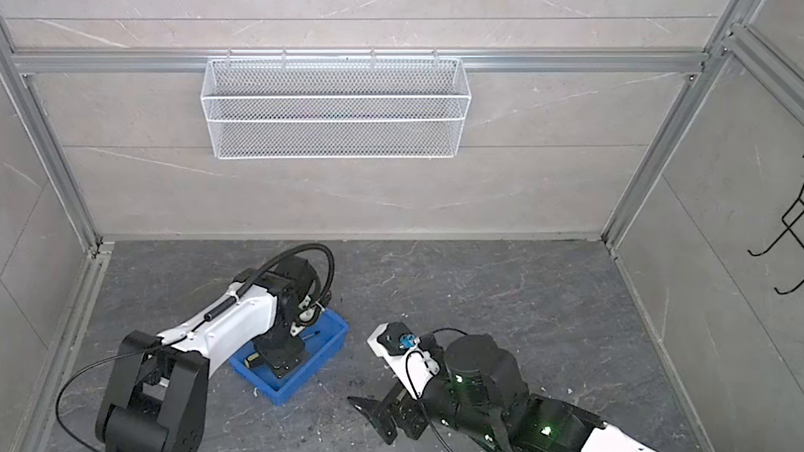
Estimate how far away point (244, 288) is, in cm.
70.4
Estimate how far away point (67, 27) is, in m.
0.910
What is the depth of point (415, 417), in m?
0.666
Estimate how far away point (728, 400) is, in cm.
93.0
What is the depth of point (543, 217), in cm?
123.5
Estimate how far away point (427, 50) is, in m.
0.936
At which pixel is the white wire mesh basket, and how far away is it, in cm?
(284, 100), 92.9 cm
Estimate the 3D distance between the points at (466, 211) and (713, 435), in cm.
62.5
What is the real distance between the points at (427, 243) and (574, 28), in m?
0.497
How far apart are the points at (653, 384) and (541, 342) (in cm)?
20.6
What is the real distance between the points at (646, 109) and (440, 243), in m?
0.465
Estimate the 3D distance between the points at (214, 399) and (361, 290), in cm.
37.4
